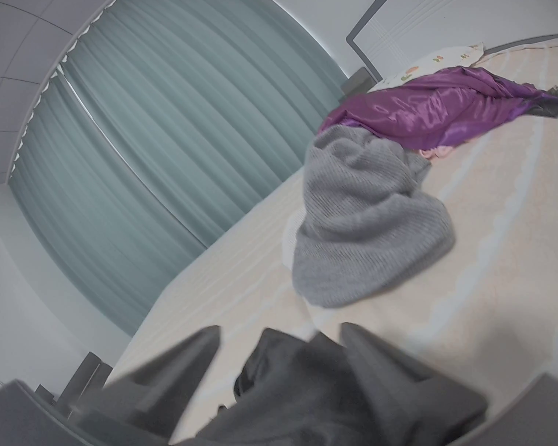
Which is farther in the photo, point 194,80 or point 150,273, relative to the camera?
point 150,273

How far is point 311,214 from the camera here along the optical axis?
17.1 centimetres

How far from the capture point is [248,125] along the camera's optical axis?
4.139 ft

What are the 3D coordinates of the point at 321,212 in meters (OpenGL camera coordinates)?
(0.037, 0.009, -0.164)

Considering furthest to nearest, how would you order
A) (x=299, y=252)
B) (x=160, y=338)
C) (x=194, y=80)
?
(x=194, y=80) > (x=160, y=338) > (x=299, y=252)

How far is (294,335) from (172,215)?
58.64 inches

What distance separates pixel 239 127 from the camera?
125.9 centimetres

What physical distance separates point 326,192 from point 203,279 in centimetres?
56.4

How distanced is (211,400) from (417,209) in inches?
10.52

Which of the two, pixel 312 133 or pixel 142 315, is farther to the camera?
pixel 142 315

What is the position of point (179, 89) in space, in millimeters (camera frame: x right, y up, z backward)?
(-718, 984, -1123)

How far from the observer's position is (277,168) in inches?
53.75

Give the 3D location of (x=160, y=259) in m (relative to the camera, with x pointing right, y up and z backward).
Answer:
(-1.027, -0.309, -1.462)

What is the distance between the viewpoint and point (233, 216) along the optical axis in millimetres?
1431

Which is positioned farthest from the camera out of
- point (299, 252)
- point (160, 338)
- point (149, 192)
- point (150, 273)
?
point (150, 273)

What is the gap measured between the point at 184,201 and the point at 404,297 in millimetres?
1496

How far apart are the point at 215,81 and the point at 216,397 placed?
1.60m

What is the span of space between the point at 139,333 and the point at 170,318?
0.39 m

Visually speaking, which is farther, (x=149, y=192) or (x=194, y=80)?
(x=149, y=192)

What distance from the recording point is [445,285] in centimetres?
10.3

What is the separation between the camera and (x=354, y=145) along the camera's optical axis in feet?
0.58

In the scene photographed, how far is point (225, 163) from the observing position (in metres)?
1.32

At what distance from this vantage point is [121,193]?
127.4cm
